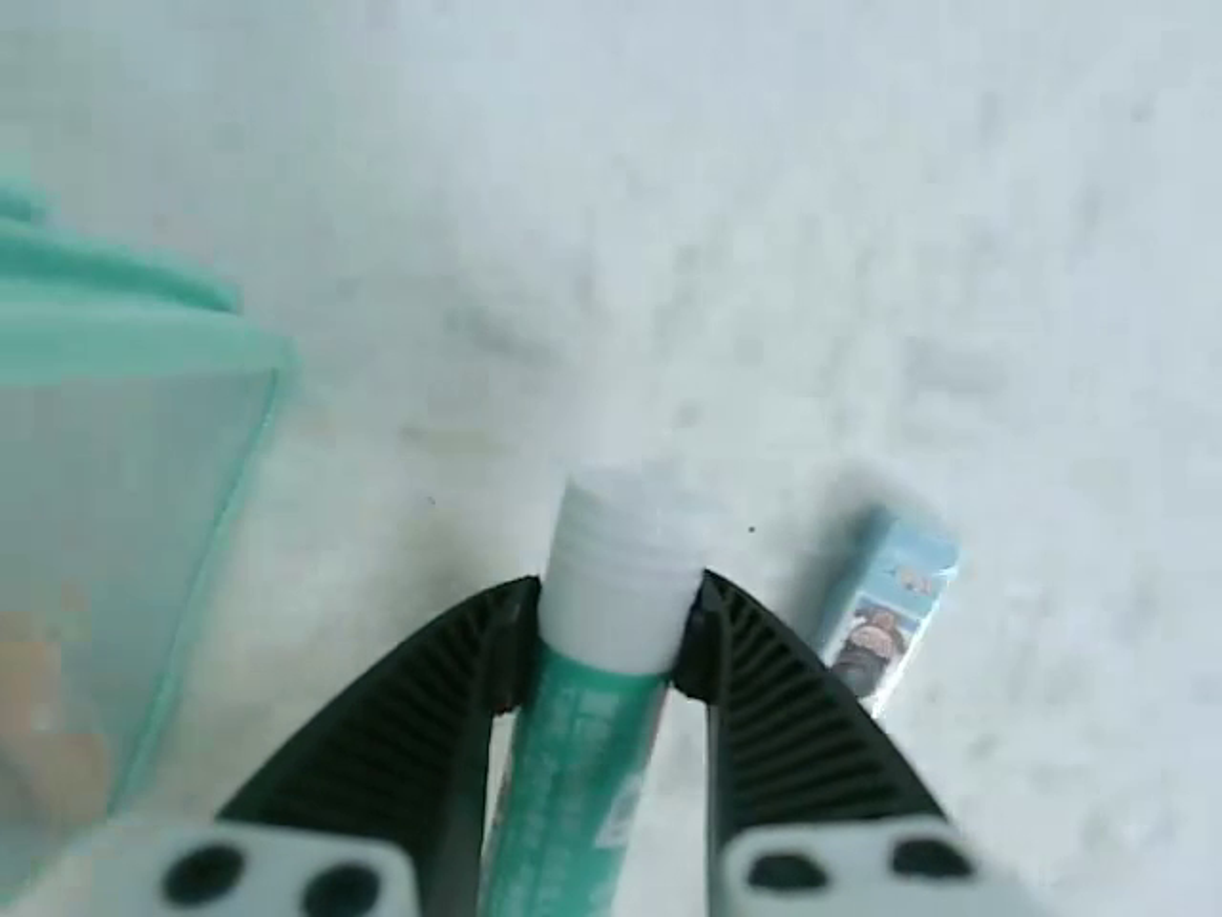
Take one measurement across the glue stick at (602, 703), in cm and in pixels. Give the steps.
Real size: about 1.9 cm
Edges: (534, 689), (659, 716)
Apparent size = sqrt((659 - 534)^2 + (716 - 689)^2) = 128 px
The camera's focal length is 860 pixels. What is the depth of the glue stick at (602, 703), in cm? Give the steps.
Depth = focal length * real size / apparent size = 860 * 1.9 / 128 = 12.8 cm
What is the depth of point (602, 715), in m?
0.126
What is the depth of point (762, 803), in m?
0.087
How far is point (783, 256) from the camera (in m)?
0.167
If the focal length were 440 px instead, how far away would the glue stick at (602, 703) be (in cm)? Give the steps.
Depth = focal length * real size / apparent size = 440 * 1.9 / 128 = 6.5 cm
